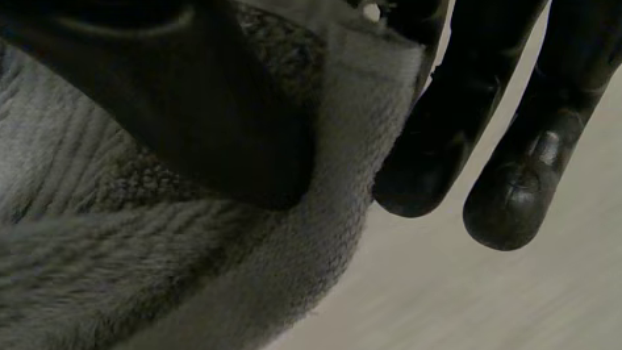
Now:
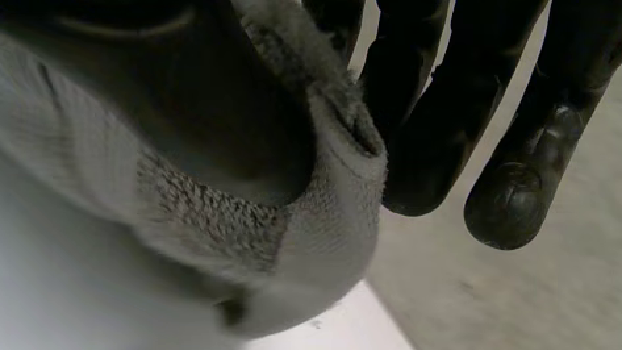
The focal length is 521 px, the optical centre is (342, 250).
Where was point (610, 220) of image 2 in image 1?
out of view
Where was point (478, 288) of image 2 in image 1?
out of view
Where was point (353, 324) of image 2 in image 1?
out of view
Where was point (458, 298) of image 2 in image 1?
out of view
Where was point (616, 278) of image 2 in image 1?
out of view
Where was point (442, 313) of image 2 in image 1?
out of view
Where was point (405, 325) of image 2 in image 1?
out of view
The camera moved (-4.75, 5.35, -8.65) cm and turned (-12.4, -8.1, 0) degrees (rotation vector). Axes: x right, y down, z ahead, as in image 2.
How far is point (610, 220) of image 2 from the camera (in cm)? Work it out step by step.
Match in image 1: out of view, so can't triangulate
Depth: about 57.5 cm
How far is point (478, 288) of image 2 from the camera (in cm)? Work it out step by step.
Match in image 1: out of view, so can't triangulate
Depth: about 64.3 cm
